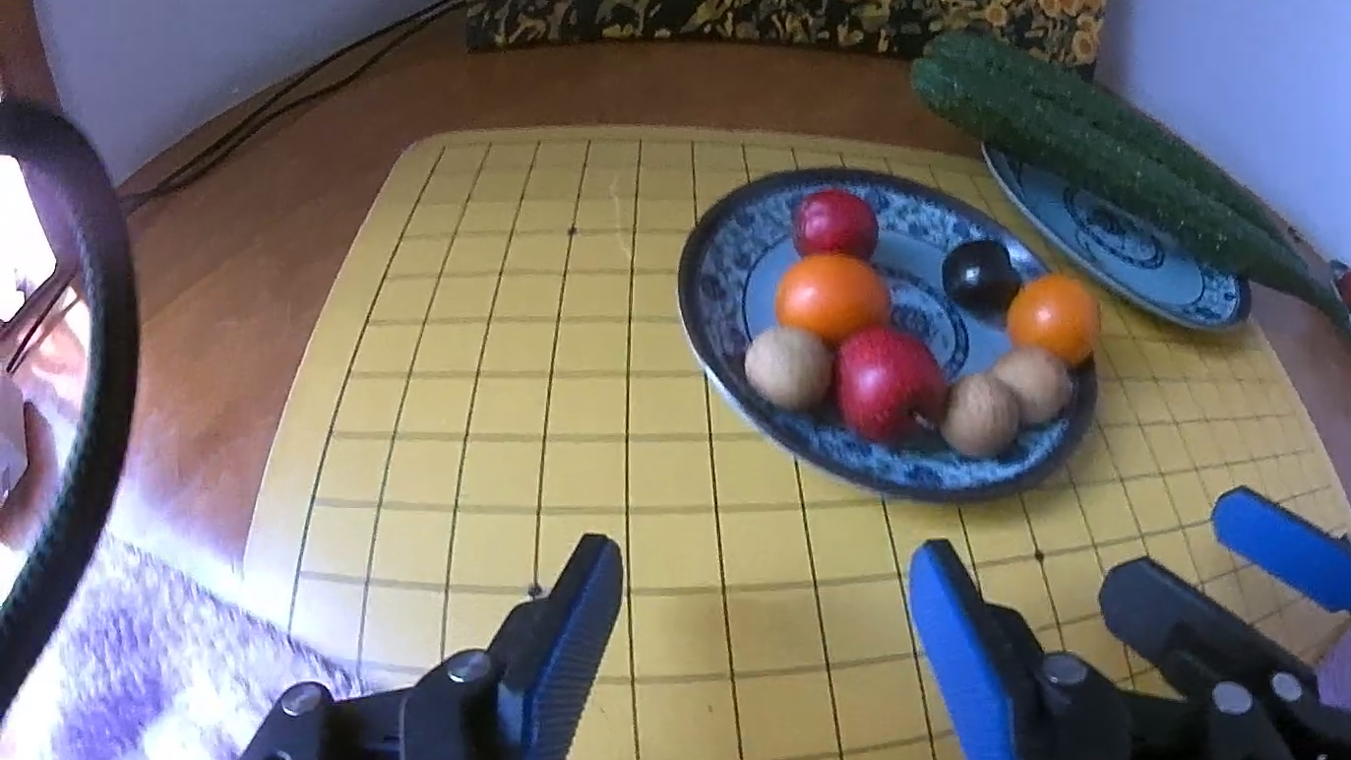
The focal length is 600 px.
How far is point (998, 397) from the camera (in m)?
0.159
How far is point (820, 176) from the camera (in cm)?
23.2
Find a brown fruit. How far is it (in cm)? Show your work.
Location: (981, 419)
Edge pixels: (971, 456), (993, 376)
Size in the image = sqrt((993 - 971)^2 + (456 - 376)^2) = 83 px
Real size: about 2.3 cm
Depth = focal length * real size / size in the image = 600 * 2.3 / 83 = 16.6 cm
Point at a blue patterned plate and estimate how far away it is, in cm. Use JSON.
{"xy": [735, 260], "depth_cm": 20.4}
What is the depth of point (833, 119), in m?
0.300
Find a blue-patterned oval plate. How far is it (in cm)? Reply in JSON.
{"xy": [1129, 255], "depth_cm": 26.3}
